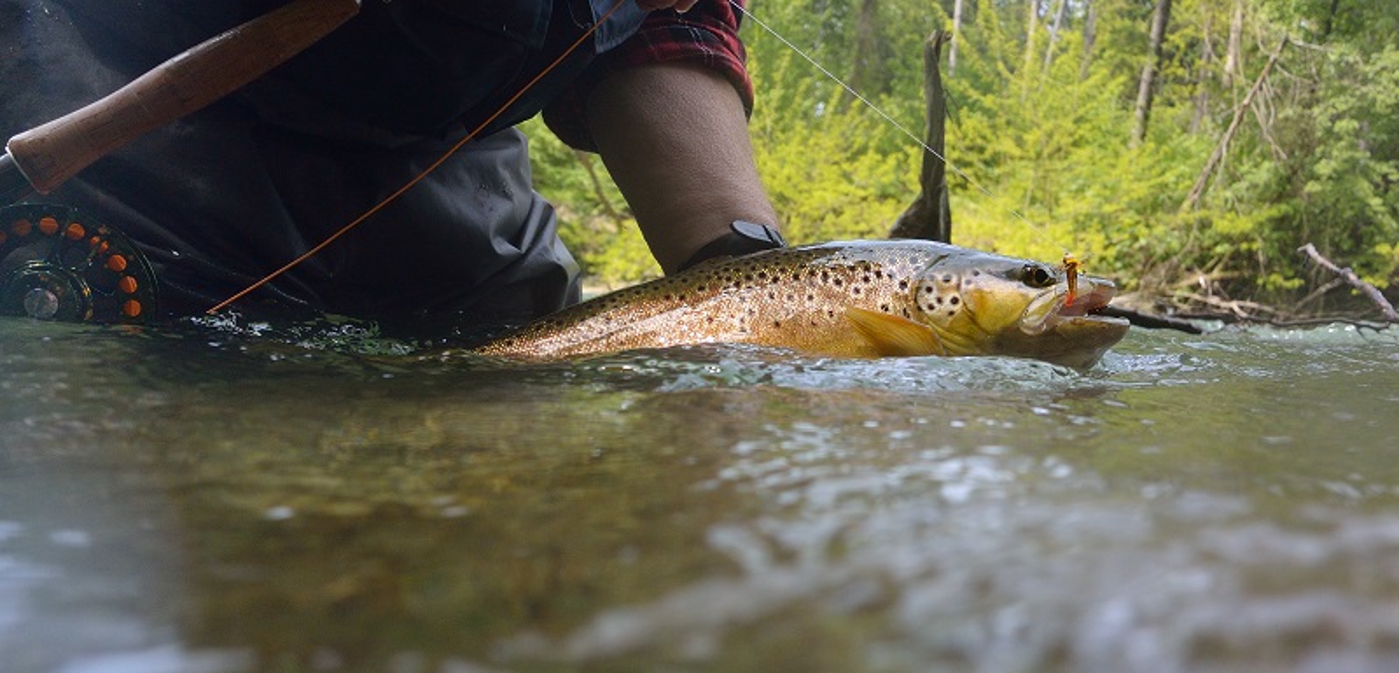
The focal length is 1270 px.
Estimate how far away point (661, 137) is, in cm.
94.9
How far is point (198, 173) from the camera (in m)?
0.81
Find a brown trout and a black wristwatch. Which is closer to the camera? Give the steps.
Brown trout: at (843, 308), depth ≈ 73.5 cm
Black wristwatch: at (738, 243), depth ≈ 88.2 cm
Depths: 73.5 < 88.2
Answer: brown trout
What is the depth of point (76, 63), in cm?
78.9
